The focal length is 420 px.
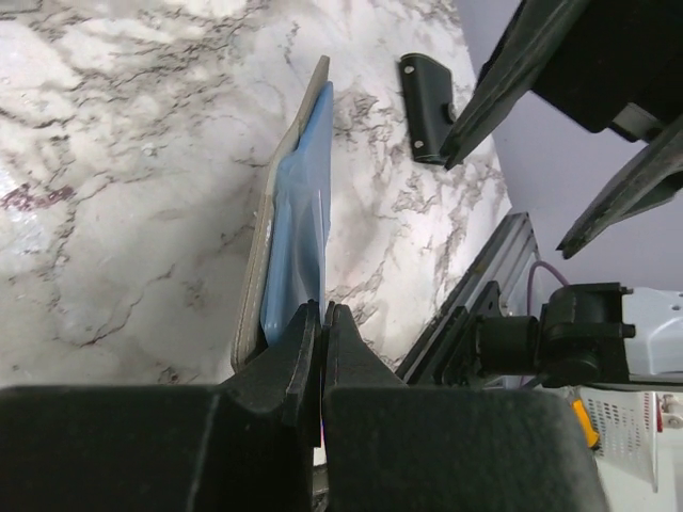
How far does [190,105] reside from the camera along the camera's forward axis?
0.733 ft

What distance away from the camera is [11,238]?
0.509 feet

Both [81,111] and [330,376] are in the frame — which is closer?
[330,376]

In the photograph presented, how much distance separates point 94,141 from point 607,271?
703 millimetres

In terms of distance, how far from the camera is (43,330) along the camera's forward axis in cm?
15.9

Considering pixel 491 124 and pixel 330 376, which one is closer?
pixel 330 376

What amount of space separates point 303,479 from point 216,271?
0.168 metres

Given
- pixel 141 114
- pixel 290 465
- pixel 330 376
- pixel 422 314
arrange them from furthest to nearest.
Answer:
pixel 422 314 > pixel 141 114 > pixel 330 376 > pixel 290 465

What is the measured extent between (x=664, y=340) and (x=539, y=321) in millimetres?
115

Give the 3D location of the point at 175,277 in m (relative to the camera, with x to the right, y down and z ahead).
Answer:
(-0.083, 0.008, 0.204)

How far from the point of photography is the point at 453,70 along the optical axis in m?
0.531

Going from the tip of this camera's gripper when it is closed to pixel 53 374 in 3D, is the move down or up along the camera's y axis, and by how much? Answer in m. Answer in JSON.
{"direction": "down", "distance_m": 0.025}

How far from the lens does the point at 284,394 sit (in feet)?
0.235

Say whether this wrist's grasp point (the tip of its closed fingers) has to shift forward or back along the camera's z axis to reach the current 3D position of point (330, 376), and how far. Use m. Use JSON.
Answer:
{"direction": "back", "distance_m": 0.067}

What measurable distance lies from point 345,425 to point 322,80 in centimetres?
18.7

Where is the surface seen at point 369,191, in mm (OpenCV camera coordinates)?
(20, -58, 346)

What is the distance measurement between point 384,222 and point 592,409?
2.255 feet

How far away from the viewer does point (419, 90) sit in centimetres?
40.8

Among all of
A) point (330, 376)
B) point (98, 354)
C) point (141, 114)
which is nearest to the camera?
point (330, 376)

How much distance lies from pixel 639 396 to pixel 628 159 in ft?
1.363

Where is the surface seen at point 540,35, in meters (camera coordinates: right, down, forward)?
(0.066, -0.076, 0.139)

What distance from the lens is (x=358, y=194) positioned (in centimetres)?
33.3

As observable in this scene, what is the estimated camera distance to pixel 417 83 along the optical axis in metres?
0.407

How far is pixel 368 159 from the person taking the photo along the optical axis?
0.351 metres

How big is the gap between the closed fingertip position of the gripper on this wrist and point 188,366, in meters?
0.095

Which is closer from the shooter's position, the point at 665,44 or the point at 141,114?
the point at 665,44

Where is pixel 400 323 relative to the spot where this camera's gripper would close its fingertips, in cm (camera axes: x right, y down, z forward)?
(5.4, 3.5, 20.9)
